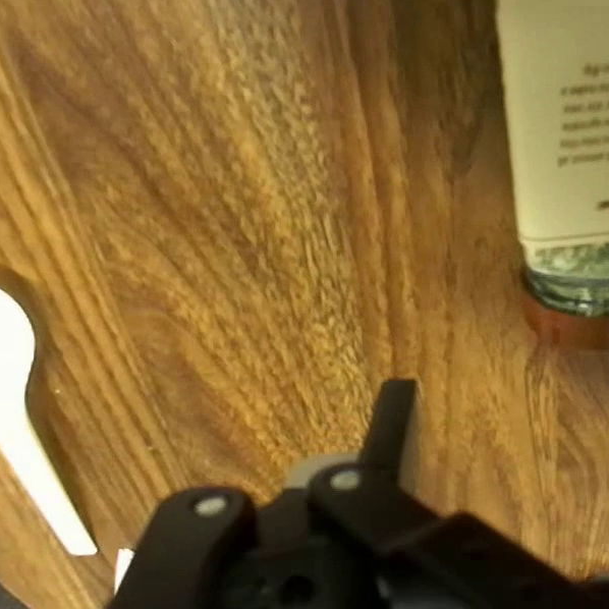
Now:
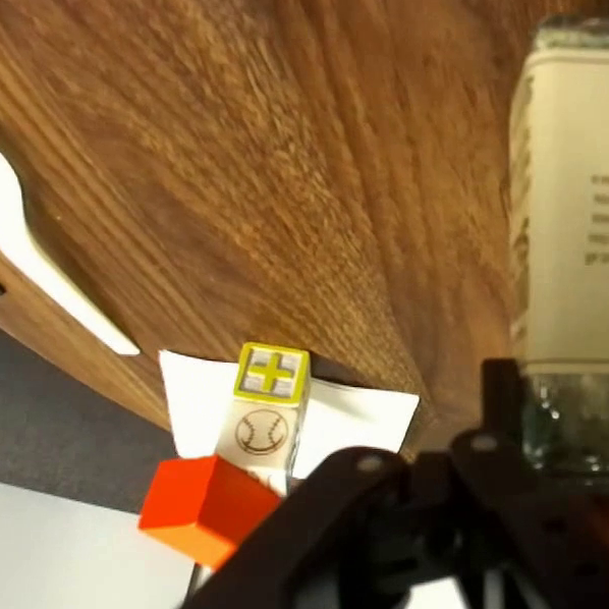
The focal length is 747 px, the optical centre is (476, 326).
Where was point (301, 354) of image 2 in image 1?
hidden
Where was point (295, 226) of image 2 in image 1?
[313, 404]
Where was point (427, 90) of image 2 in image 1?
[474, 269]
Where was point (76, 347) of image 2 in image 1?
[21, 547]
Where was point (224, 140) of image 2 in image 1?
[264, 311]
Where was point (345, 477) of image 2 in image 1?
on the gripper
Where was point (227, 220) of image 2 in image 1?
[243, 396]
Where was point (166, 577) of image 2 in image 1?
out of view
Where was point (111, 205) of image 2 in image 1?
[122, 377]
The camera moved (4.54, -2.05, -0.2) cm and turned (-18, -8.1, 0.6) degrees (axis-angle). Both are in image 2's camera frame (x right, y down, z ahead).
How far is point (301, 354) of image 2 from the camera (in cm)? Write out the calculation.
Match in image 1: hidden, so can't triangulate
Estimated depth ≈ 33.8 cm
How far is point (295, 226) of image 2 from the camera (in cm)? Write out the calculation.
Match in image 1: (313, 404)
Lens distortion: small
With the camera's turn undone = (313, 404) rotated by (18, 8.1, -0.6) degrees = (420, 168)
Parallax in x = 420 − 295 = 125 px
Pixels from centre = 420 − 476 = -56 px
Depth = (focal length × move right − pixels from centre × move ahead) ÷ parallax = (747 × 4.54 − (-56) × (-0.2)) ÷ 125 = (3391.38 − 11.2) ÷ 125 = 3380.18 ÷ 125 = 27.0 cm
